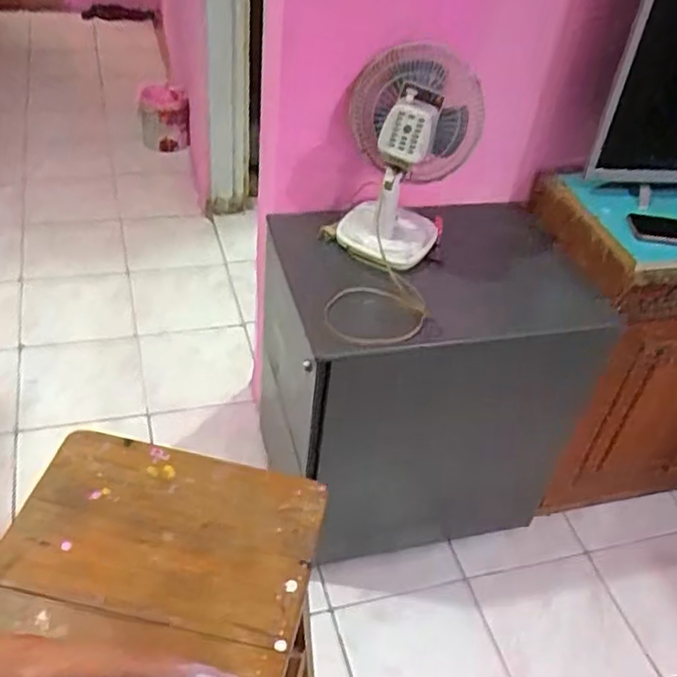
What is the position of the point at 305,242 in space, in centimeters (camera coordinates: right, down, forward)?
(-6.1, -17.7, 132.2)

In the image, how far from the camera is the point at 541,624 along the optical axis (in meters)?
1.392

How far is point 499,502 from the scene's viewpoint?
4.761 feet

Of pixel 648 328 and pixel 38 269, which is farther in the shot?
pixel 38 269

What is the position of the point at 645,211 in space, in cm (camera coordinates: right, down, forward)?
(54.7, -22.6, 127.2)

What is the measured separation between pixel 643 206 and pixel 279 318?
0.816 metres

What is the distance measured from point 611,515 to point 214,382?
106.2cm

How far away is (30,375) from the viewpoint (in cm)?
184.2

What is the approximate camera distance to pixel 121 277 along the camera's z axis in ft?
6.897

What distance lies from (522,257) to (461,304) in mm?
328

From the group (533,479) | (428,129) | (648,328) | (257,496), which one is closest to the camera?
(257,496)

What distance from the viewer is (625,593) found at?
1.458m

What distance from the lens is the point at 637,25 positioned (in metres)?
1.170

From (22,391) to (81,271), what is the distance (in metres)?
0.528

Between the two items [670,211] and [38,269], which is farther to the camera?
[38,269]

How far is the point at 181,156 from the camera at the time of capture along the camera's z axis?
2.680 m

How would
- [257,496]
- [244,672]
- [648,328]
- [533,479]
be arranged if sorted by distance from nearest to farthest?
[244,672] → [257,496] → [648,328] → [533,479]

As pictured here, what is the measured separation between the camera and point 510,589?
1447 mm

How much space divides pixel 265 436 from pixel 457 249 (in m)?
0.713

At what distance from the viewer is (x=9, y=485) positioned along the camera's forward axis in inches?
63.64

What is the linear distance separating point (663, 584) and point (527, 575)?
297mm

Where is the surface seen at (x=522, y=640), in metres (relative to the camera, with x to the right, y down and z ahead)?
(0.364, 0.597, 1.364)

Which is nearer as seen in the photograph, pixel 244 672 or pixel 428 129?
pixel 244 672
